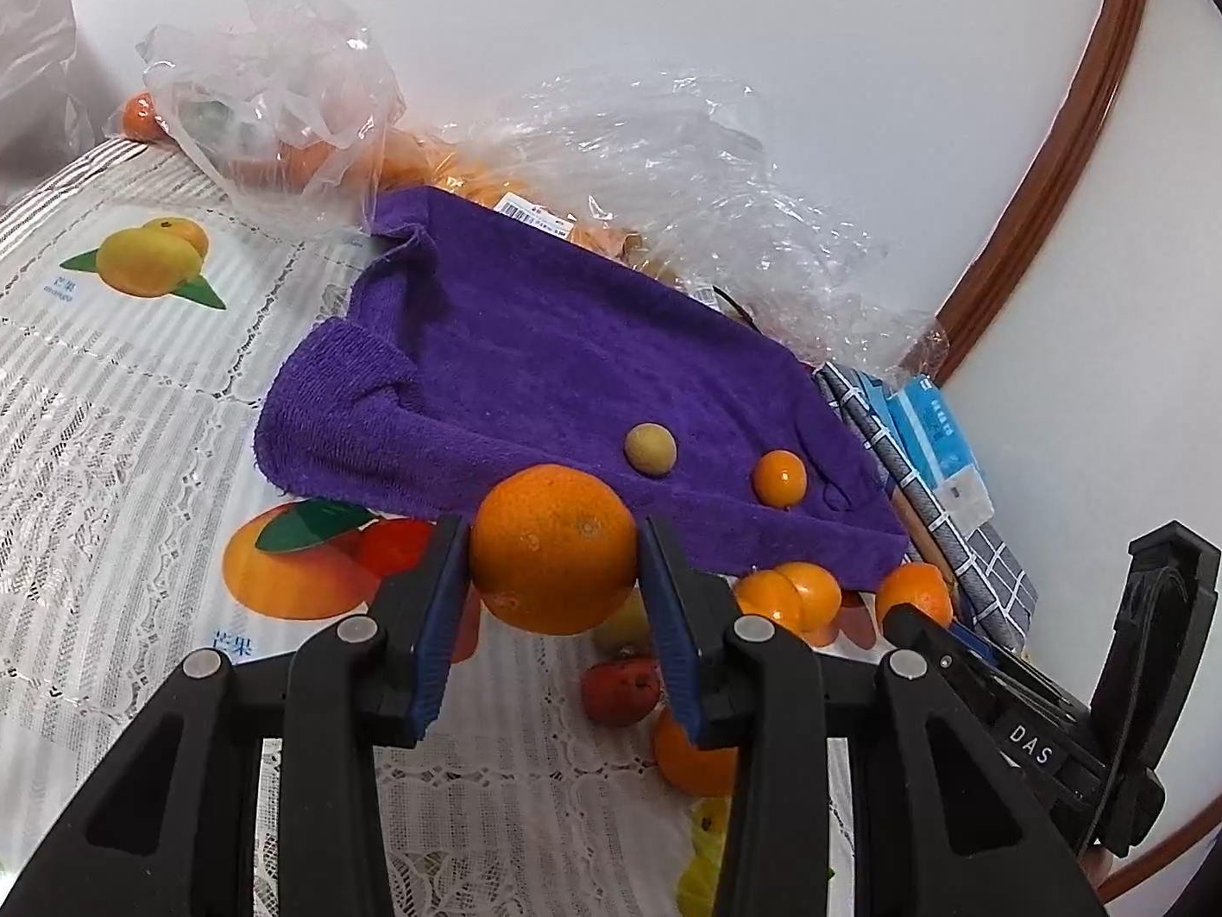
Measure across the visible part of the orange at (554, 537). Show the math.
Physical size ≈ 3.9 cm
Endpoints: (554, 464), (554, 635)
Apparent size = 635 − 464 = 171 px
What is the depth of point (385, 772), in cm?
10.7
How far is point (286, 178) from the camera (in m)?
0.25
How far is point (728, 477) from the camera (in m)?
0.29
